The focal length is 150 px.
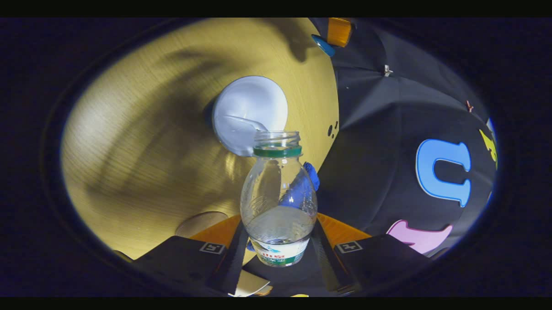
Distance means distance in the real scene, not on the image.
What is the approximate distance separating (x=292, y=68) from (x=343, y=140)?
437mm

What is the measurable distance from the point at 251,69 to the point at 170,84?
10.2 centimetres

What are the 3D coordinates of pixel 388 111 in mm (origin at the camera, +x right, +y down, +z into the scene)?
(414, -191, 390)

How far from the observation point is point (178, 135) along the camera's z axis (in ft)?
0.360

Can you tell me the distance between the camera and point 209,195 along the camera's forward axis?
0.160 meters

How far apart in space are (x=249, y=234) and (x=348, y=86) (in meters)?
0.658

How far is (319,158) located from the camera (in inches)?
20.01

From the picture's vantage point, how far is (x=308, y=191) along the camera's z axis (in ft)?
0.326

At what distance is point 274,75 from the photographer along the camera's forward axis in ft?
0.614

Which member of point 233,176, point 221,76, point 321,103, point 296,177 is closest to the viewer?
point 296,177

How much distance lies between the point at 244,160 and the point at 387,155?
47.1 cm

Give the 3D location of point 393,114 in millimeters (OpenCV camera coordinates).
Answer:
(423, -175, 378)

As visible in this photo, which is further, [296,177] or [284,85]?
[284,85]

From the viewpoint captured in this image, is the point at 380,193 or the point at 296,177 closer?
the point at 296,177

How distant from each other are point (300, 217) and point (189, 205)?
12.7cm

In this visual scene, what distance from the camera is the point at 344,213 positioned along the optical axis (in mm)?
388

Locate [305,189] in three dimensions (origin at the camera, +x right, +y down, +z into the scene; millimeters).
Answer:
(21, 27, 98)

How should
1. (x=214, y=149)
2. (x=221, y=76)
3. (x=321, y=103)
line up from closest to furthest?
1. (x=221, y=76)
2. (x=214, y=149)
3. (x=321, y=103)

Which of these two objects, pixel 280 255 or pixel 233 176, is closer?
pixel 280 255

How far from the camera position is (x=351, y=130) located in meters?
0.532

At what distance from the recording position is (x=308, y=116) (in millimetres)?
321

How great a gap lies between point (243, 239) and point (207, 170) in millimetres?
94

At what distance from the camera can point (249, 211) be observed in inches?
3.81
